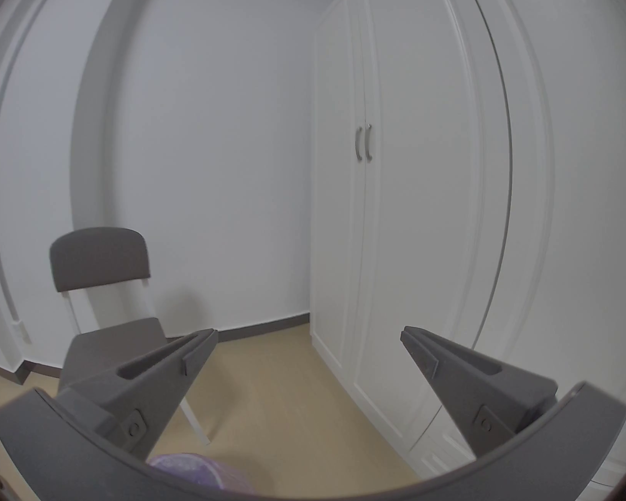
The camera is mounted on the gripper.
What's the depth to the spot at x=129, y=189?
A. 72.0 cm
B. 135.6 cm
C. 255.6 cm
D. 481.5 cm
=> A
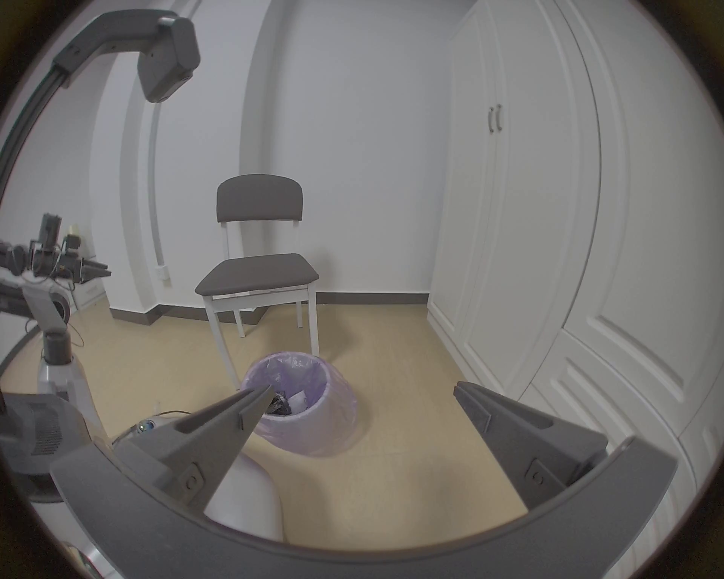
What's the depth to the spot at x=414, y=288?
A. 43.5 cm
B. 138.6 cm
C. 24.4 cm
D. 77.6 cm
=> B
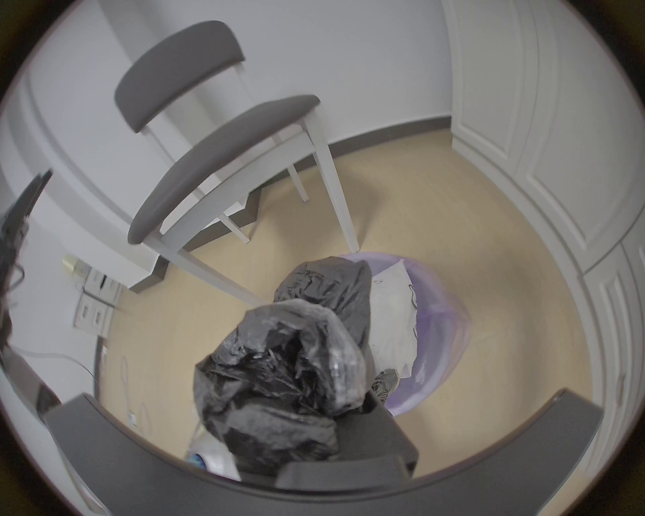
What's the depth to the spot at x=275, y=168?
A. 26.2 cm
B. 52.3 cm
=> A
